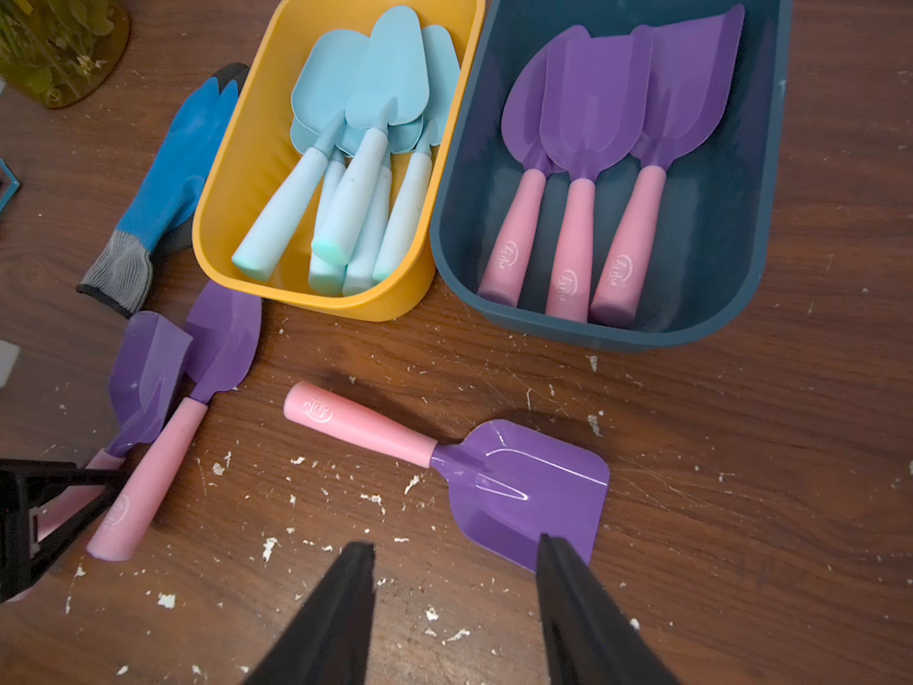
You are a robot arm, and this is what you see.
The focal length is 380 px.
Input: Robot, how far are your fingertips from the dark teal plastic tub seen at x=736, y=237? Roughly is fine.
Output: 22 centimeters.
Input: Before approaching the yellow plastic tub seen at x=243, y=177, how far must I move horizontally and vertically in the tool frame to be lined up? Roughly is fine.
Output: Left 15 centimeters, then up 6 centimeters.
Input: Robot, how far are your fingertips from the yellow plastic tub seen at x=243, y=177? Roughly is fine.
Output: 29 centimeters.
